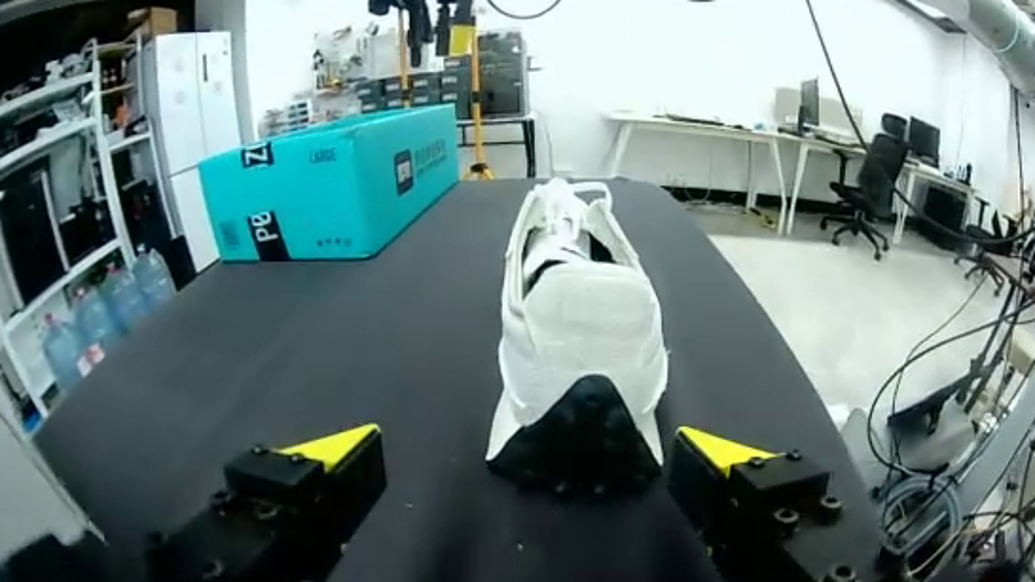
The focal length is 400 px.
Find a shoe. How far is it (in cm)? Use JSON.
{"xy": [575, 325], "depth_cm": 14.4}
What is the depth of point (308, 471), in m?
0.07
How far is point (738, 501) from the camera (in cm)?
7.6
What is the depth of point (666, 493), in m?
0.17
